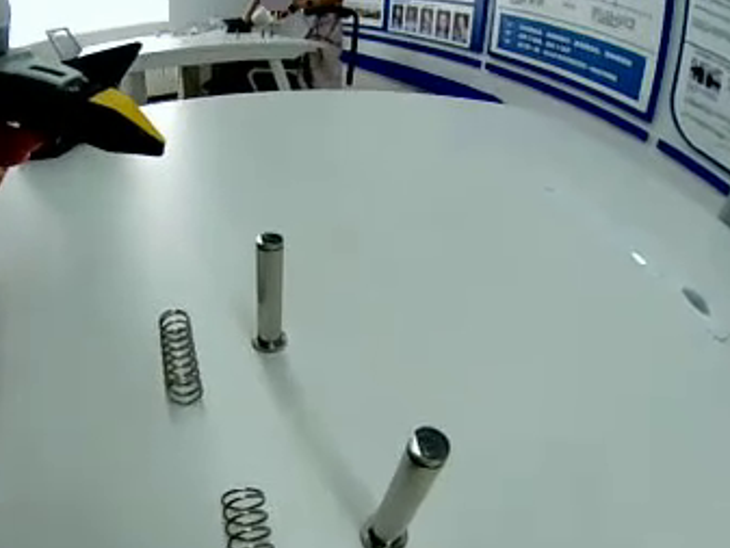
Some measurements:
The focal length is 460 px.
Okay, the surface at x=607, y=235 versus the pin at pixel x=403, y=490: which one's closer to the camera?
The pin at pixel x=403, y=490 sits closer.
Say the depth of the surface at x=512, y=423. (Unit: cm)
The depth is 20 centimetres.
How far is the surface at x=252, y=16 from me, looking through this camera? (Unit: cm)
Somewhere near 291 centimetres.
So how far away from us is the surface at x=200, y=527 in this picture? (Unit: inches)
It's roughly 5 inches from the lens.
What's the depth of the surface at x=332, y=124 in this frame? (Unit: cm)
It's 59 centimetres away.
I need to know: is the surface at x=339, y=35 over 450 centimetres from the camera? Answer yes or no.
no
